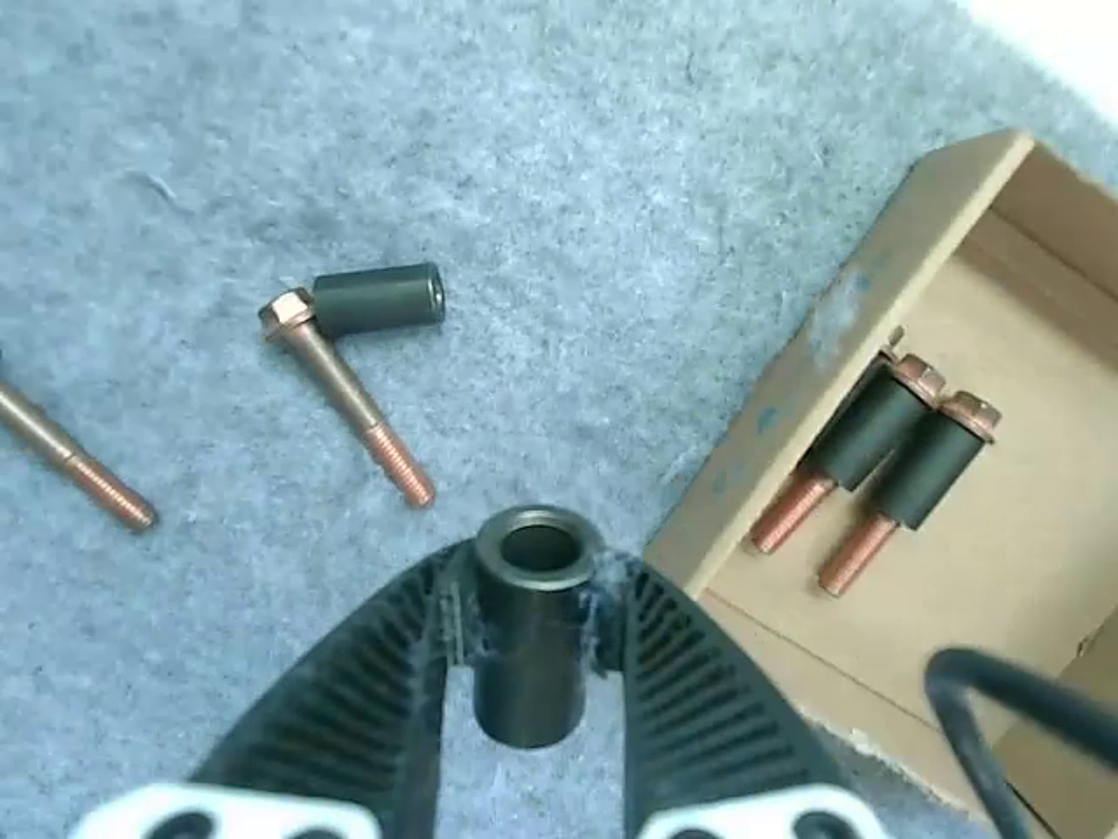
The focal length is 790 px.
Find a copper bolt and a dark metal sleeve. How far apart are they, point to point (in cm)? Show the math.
Copper bolt: pixel (289, 315), depth ≈ 22.3 cm
Dark metal sleeve: pixel (406, 296), depth ≈ 22.2 cm
Gap across the image ≈ 3.4 cm
Depth gap = 22.3 - 22.2 = 0.1 cm
Straight-line distance = √(gap across the image² + depth gap²) = √(3.4² + 0.1²) = 3.4 cm
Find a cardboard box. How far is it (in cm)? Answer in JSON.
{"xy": [987, 257], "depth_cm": 23.9}
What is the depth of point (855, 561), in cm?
24.7
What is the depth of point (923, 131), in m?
0.23
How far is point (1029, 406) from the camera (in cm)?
25.0
